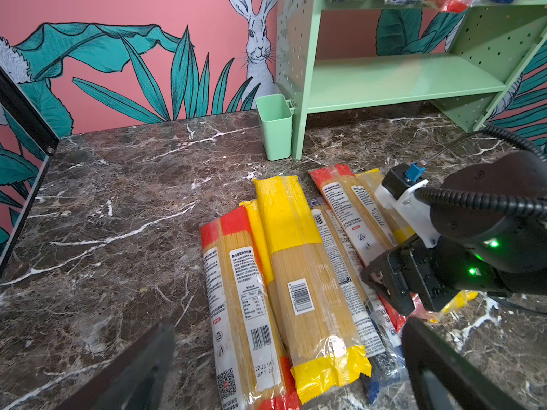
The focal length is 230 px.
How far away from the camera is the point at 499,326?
0.314m

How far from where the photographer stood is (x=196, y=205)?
444 mm

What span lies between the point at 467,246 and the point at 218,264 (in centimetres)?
28.7

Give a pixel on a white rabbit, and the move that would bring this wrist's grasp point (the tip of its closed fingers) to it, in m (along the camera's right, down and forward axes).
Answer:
[259, 50], offset (-0.038, -0.422, 0.491)

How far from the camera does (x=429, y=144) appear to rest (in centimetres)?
56.0

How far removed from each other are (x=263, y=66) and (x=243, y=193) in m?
0.364

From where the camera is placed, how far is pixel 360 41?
2.101ft

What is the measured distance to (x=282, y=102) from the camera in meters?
0.484

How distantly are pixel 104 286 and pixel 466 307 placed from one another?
0.535m

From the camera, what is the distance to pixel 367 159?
52.6cm

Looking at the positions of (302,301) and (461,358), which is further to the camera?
(302,301)

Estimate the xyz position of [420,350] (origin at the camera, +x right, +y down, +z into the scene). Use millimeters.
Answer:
(54, 50, 83)

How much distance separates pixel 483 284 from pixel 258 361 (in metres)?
0.239

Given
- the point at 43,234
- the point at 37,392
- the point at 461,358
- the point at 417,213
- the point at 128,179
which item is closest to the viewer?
the point at 461,358

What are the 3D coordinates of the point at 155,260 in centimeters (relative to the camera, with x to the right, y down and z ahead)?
(-18.6, 8.2, 38.0)

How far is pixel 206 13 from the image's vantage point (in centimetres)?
50.5

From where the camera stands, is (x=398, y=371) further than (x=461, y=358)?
Yes

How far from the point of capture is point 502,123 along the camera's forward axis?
0.656 m
